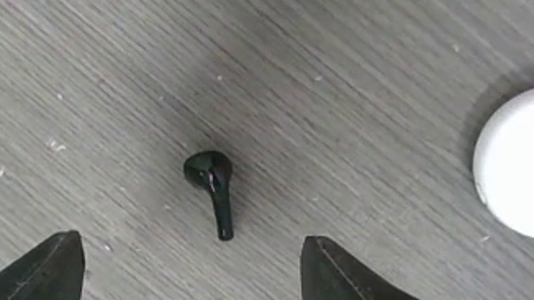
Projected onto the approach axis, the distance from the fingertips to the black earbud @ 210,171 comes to 5.5 centimeters.
